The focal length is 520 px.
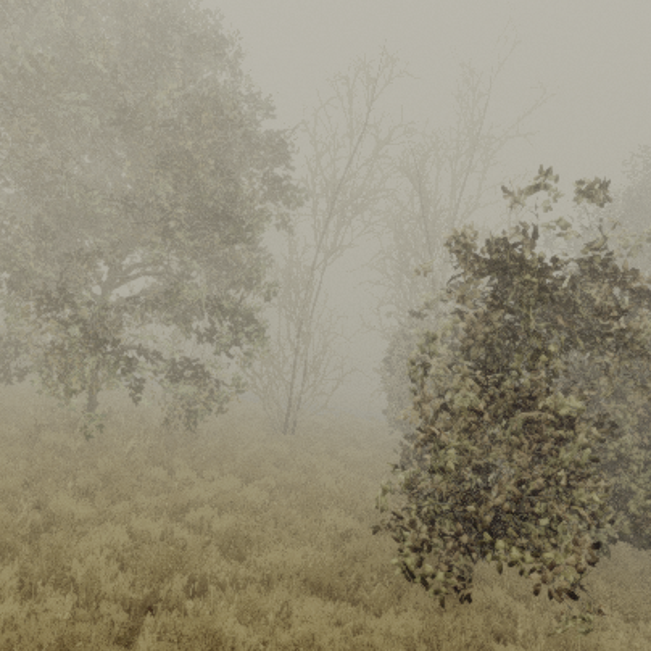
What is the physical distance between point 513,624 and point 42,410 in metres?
12.9

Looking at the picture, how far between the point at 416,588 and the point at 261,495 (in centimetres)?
352

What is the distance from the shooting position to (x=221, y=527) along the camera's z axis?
313 inches

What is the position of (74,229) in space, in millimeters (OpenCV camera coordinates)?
(-7316, -2813, 14131)

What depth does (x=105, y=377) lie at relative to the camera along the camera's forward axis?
434 inches

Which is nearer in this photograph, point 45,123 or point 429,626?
point 429,626

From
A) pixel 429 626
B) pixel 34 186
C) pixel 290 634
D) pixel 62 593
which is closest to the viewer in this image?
pixel 290 634

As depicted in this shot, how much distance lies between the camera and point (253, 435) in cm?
1707

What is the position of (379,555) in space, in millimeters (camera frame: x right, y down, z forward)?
(720, 3257, 7924)

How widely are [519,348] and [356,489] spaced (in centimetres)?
759

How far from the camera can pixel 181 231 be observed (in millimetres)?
11144

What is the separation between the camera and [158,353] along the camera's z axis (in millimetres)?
12638

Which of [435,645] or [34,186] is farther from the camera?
[34,186]

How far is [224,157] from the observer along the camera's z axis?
14.0 metres

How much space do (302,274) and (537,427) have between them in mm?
12469

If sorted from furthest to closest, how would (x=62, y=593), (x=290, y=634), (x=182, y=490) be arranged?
(x=182, y=490), (x=62, y=593), (x=290, y=634)

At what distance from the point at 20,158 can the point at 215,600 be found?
10.7 m

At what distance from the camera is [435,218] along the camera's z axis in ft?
60.0

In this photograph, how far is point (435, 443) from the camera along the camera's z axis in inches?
271

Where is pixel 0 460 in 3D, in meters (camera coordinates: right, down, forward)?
(-6.12, 2.49, 9.41)

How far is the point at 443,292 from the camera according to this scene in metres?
11.3

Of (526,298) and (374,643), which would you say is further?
(526,298)
